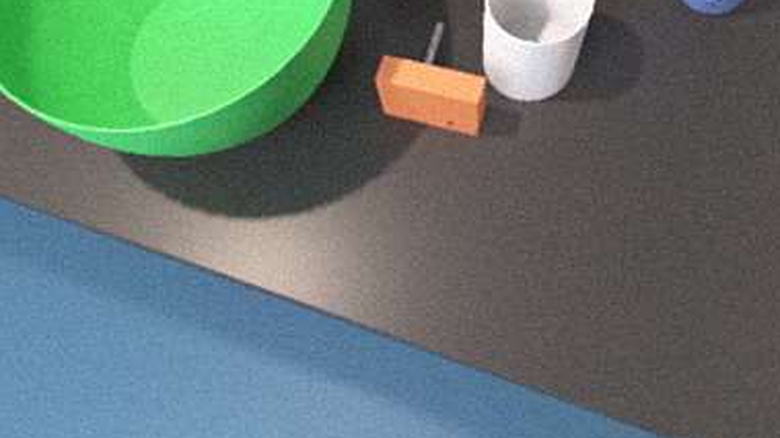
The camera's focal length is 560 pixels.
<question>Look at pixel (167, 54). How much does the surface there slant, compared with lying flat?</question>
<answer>0°</answer>
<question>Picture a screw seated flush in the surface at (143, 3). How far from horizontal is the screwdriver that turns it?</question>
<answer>45°</answer>
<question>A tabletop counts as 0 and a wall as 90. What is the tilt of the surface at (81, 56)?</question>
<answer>55°</answer>
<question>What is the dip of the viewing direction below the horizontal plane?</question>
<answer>70°</answer>
